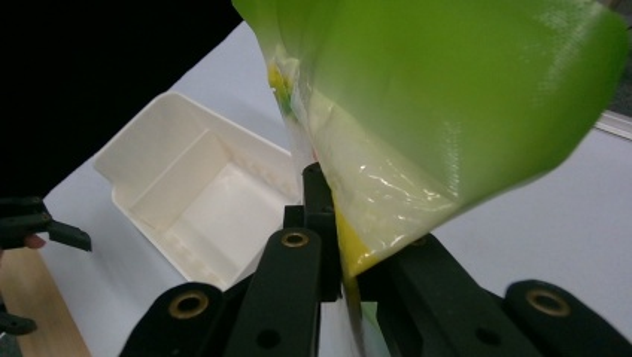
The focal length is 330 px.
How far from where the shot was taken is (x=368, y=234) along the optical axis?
7.6 centimetres

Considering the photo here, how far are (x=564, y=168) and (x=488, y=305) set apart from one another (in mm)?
333

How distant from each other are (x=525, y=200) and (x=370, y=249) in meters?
0.296

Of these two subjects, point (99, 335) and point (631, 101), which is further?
point (99, 335)

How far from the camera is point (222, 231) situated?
1.232 feet

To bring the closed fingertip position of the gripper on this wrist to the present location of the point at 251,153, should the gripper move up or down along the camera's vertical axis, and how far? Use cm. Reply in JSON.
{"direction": "up", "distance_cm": 3.3}

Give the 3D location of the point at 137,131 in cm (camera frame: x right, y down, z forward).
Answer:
(-20.7, -5.4, 37.7)

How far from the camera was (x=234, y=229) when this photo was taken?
37.3 centimetres

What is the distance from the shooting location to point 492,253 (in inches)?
11.34

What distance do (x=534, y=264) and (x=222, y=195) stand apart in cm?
33.3

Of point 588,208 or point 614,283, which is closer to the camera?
point 614,283

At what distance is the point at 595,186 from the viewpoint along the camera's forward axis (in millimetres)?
294

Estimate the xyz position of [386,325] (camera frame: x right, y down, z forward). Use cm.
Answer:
(1.6, 3.3, 7.2)

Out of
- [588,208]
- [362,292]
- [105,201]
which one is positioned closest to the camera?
[362,292]

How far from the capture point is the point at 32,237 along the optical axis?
0.304 meters

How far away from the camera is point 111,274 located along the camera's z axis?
38.8 centimetres

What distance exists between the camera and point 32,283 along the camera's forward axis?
1.405 feet

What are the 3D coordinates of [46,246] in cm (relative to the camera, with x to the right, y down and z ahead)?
(-36.7, 9.3, 44.0)

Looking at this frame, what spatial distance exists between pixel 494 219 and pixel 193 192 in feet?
1.085

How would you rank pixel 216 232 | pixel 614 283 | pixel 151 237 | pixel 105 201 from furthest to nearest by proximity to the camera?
pixel 105 201, pixel 216 232, pixel 151 237, pixel 614 283

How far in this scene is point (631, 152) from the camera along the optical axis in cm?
30.1

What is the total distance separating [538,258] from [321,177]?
0.271m

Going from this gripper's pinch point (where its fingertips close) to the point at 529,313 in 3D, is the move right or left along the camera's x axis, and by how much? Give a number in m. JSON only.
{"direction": "right", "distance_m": 0.028}

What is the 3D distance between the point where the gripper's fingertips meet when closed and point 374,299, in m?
0.043

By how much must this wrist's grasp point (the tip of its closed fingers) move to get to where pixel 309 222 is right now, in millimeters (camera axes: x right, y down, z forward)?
(-10, 4, -32)

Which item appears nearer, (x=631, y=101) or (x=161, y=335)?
(x=161, y=335)

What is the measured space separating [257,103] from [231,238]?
8.09 inches
